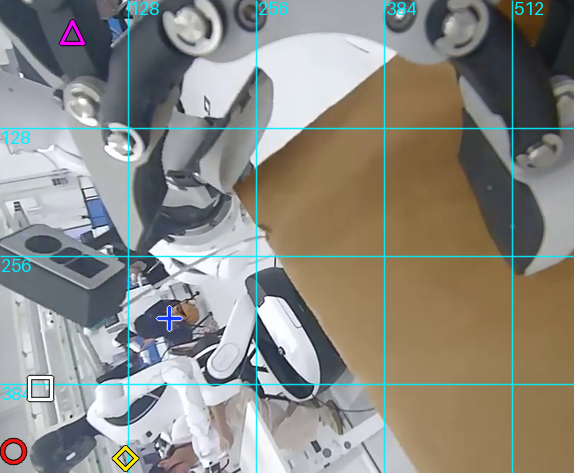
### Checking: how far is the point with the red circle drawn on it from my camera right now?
~5.50 meters

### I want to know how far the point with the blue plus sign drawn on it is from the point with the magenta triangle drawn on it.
~5.05 meters

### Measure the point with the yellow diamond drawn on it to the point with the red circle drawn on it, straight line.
~1.71 meters

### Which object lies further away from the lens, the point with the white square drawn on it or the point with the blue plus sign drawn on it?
The point with the white square drawn on it

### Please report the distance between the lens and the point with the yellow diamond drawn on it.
~5.85 meters

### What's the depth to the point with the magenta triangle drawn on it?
~0.07 meters

